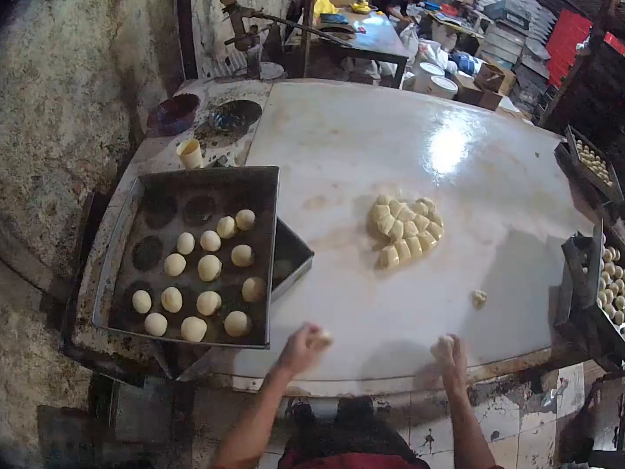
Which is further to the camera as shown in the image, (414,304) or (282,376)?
(414,304)

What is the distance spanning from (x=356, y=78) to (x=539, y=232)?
6.921 feet

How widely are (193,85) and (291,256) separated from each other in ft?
3.409

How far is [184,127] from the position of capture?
92.6cm

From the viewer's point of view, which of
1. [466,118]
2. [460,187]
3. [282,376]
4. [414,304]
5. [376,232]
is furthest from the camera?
[466,118]

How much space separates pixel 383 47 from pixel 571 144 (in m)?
1.618

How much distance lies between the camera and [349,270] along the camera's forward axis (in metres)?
0.624

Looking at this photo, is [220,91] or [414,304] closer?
[414,304]

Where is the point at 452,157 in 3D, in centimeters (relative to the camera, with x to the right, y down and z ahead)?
(51.2, -29.4, 88.0)

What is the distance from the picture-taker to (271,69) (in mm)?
1288

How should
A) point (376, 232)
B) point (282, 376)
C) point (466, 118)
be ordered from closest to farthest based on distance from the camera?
point (282, 376), point (376, 232), point (466, 118)

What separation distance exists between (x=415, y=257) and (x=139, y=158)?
100.9cm

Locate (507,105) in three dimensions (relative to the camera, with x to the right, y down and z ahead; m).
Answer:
(2.906, -2.057, 2.999)

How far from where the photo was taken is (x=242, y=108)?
37.19 inches

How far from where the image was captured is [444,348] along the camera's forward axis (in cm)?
47.1

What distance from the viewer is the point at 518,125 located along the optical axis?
104.8cm

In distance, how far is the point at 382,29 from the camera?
2.135 m

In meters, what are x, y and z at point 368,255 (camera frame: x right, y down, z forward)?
(0.136, 0.051, 0.651)

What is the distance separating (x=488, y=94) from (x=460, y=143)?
86.17 inches

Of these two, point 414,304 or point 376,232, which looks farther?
point 376,232

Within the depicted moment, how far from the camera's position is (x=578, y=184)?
30.38 inches

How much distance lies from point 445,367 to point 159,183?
2.676 feet

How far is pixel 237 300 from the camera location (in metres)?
0.522
